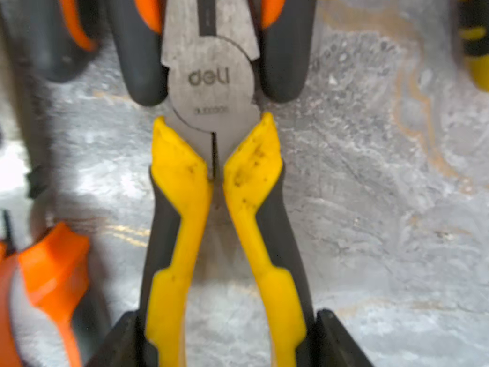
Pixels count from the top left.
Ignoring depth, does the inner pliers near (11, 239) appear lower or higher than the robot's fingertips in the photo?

Higher.

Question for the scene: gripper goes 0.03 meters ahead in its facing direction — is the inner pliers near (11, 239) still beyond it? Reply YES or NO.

NO.

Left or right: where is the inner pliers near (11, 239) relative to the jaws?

Left.

